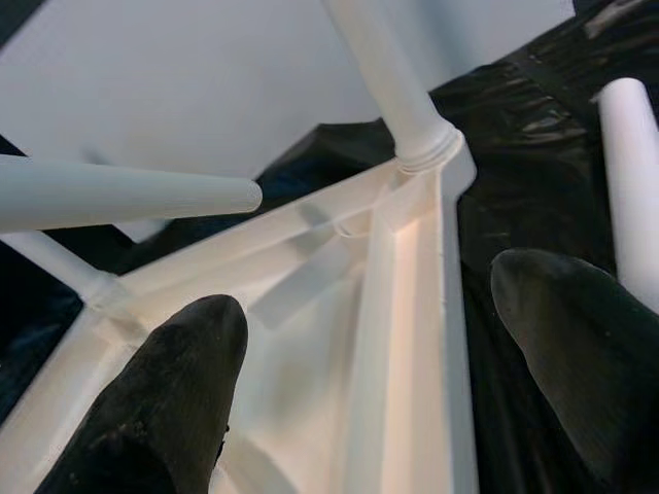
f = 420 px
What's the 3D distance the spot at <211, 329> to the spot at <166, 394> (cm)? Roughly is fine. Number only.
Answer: 2
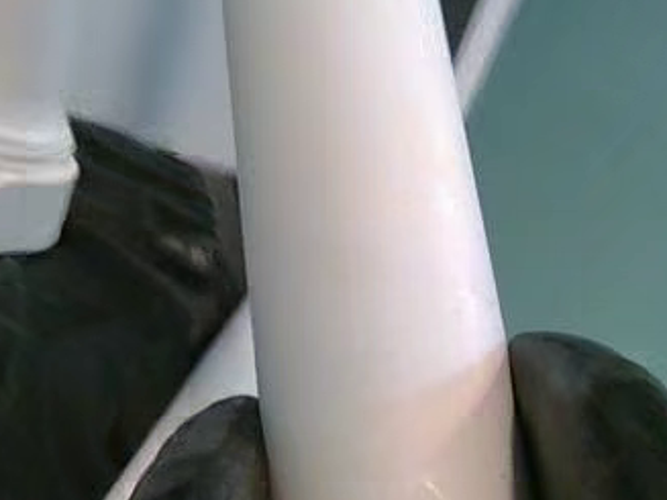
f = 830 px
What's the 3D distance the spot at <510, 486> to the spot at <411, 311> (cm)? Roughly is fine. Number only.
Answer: 2
